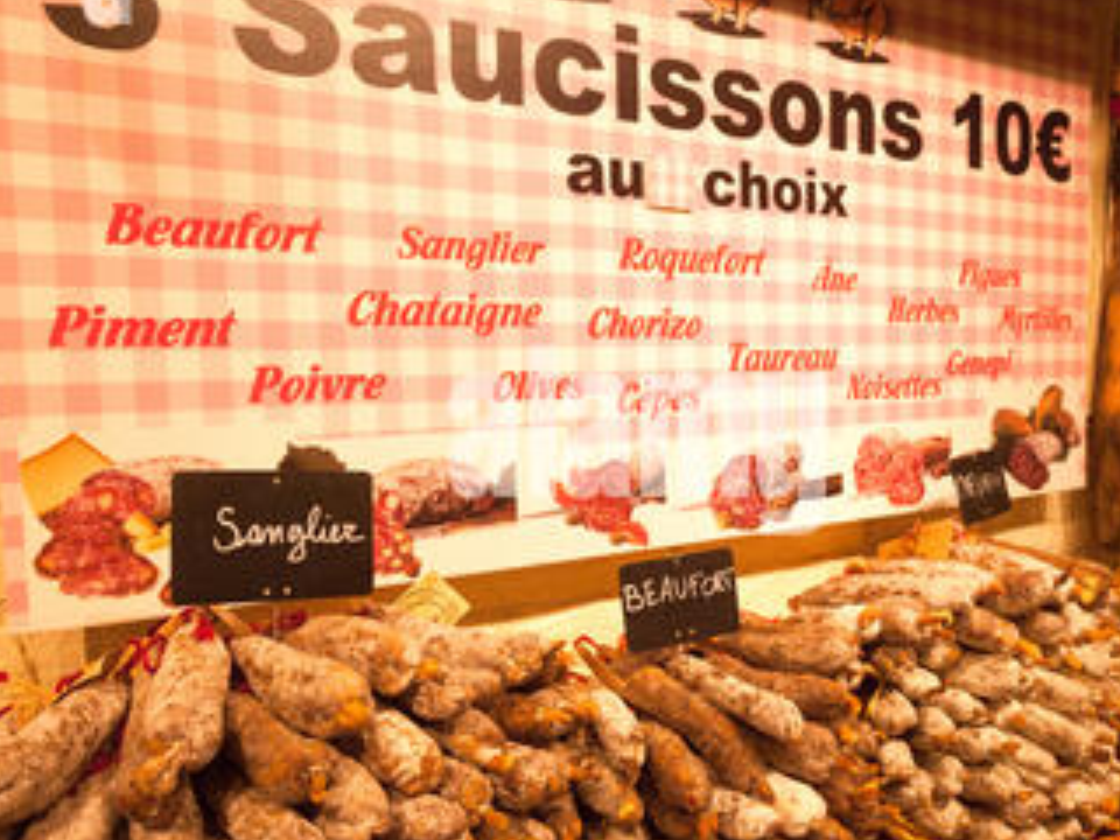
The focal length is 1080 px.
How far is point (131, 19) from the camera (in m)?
0.915
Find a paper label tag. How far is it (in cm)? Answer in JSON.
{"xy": [271, 537], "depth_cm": 88.8}
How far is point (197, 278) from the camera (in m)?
0.961
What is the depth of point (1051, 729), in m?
1.118
